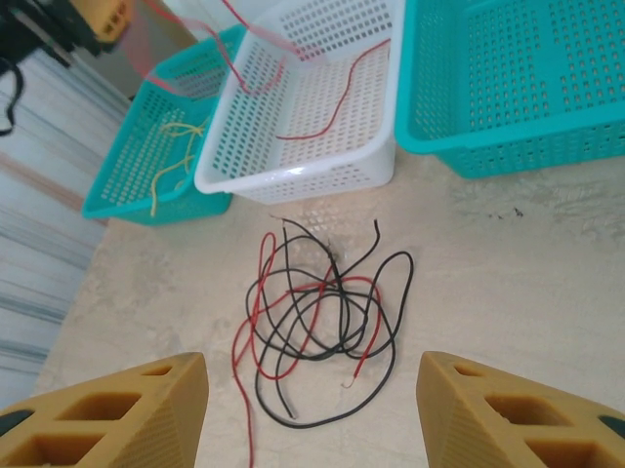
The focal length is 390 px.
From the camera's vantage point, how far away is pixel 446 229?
0.396 meters

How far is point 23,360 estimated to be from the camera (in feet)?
2.297

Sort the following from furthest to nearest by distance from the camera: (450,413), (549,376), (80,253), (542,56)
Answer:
1. (80,253)
2. (542,56)
3. (549,376)
4. (450,413)

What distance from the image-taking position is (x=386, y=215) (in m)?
0.442

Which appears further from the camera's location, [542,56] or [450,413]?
[542,56]

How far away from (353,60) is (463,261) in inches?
15.08

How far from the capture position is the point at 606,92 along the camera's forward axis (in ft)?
1.217

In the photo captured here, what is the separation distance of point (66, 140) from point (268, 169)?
507 millimetres

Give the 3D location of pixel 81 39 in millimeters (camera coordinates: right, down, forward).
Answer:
(-206, -173, 343)

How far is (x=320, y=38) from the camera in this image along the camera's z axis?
61.6 centimetres

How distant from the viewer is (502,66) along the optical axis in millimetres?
452

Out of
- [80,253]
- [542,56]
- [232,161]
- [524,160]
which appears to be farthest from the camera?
[80,253]

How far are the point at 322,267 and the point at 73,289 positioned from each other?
602 millimetres

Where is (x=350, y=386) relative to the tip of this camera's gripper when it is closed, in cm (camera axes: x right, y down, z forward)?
(3.8, 11.7, 27.9)

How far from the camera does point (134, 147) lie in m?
0.706

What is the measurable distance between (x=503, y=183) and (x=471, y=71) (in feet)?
0.560

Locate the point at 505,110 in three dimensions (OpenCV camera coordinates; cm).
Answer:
(21.5, -13.3, 42.0)

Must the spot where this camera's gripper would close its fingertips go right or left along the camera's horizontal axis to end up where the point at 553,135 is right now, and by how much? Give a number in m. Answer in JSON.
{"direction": "right", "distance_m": 0.176}

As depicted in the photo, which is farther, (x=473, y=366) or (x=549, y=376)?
(x=549, y=376)

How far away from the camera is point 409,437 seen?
1.069 ft

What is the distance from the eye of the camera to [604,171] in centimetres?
34.4

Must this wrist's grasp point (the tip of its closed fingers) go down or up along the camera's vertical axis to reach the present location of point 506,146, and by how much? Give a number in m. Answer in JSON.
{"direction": "up", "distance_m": 0.107}

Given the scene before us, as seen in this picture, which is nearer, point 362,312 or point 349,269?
point 362,312

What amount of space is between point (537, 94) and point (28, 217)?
0.852m

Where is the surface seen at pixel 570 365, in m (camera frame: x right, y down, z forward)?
(0.200, 0.102, 0.292)

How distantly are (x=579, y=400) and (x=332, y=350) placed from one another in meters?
0.335

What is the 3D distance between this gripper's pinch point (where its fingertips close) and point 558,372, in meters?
0.287
